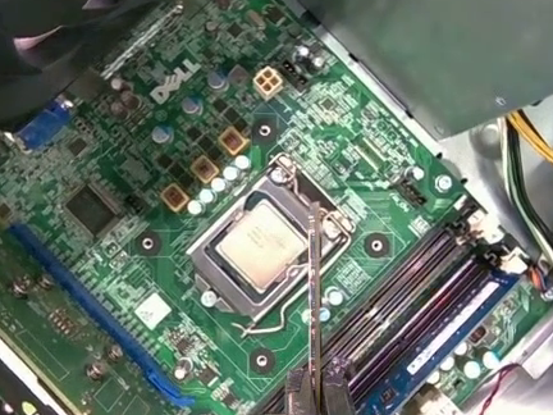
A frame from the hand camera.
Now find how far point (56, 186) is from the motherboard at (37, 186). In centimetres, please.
0.9 cm.
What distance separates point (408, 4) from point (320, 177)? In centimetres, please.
9.0 cm.
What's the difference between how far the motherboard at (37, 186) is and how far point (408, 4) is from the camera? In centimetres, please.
6.1 cm.
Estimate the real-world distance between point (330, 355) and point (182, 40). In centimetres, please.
16.2 cm.
